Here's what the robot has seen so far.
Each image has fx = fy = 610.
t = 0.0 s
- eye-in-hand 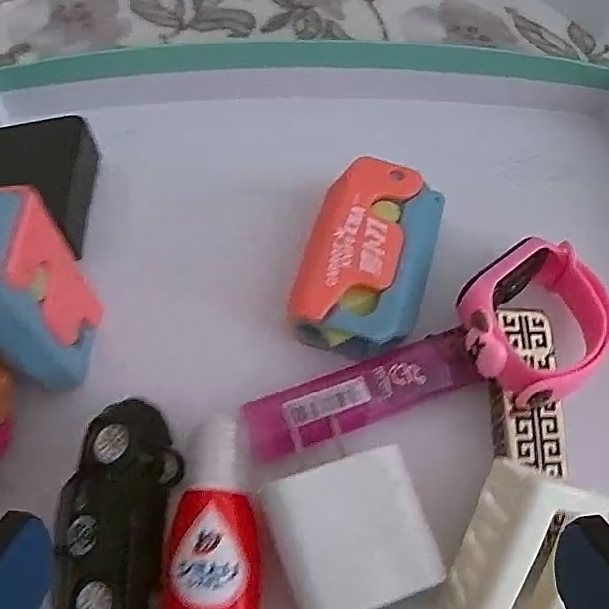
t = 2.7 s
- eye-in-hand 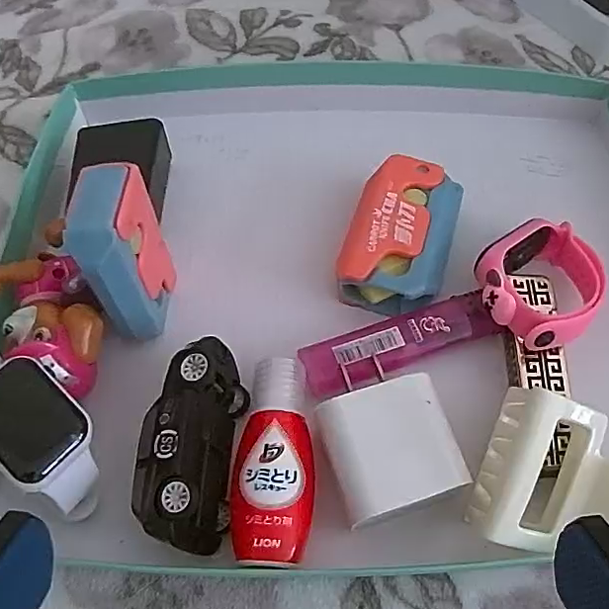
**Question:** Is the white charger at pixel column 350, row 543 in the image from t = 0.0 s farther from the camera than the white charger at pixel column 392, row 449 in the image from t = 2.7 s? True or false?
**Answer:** false

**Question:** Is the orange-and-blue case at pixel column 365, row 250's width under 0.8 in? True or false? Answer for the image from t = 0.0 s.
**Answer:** false

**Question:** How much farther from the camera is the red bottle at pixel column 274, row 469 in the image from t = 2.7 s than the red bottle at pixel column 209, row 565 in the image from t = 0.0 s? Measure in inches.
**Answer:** 1.5 in

